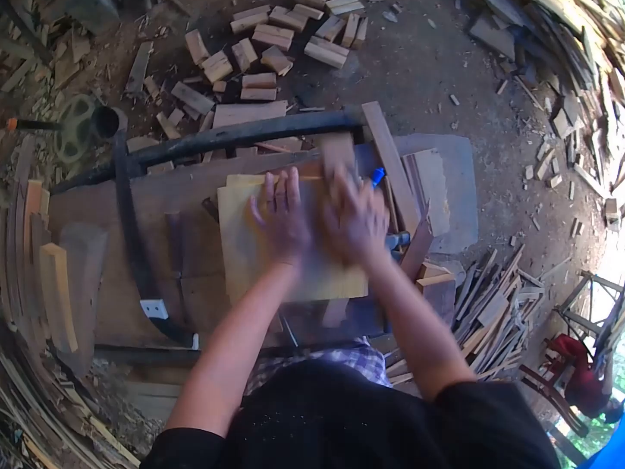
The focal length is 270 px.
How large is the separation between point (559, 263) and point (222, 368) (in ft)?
8.070

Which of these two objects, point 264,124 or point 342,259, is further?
point 264,124

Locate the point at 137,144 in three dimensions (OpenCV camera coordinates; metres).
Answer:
(-0.796, -0.400, 0.957)

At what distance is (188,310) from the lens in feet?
1.727

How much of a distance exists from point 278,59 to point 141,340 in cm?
116.5

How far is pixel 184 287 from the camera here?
1.686 ft

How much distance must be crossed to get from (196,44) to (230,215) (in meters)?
1.039

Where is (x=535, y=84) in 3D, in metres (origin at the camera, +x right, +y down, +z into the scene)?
(1.609, -1.113, 1.180)

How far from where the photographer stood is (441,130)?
3.888ft

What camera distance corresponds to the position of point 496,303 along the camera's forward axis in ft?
4.415

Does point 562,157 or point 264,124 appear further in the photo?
point 562,157

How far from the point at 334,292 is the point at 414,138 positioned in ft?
1.204

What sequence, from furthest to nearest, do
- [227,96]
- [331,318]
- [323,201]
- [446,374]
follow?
[227,96] → [331,318] → [323,201] → [446,374]

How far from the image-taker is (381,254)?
0.388 meters

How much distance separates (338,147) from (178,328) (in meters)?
0.503

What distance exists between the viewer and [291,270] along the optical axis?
1.308 feet

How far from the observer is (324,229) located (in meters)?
0.419

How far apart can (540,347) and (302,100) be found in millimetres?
2796

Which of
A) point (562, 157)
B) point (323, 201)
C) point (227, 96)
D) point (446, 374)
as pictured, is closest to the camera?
point (446, 374)

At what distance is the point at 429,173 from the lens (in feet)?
1.675

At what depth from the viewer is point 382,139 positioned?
0.492 meters

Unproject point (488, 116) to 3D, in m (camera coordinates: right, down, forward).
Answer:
(1.029, -0.707, 1.200)

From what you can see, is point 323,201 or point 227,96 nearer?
point 323,201
